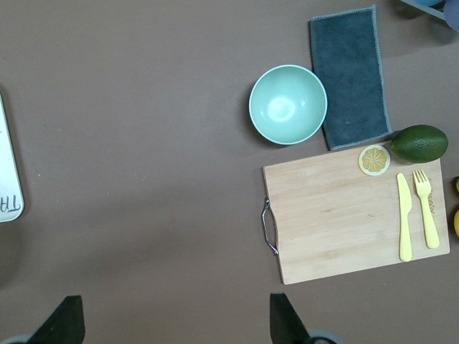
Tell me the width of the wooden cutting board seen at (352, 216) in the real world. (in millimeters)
Somewhere near 325 mm.
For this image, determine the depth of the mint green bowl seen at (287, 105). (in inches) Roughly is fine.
Depth: 23 in.
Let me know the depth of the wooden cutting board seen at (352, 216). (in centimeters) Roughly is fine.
Roughly 60 cm.
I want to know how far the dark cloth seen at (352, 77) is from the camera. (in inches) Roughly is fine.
Estimated at 23 in.
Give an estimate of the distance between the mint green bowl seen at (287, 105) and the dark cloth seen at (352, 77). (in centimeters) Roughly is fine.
Approximately 13 cm.
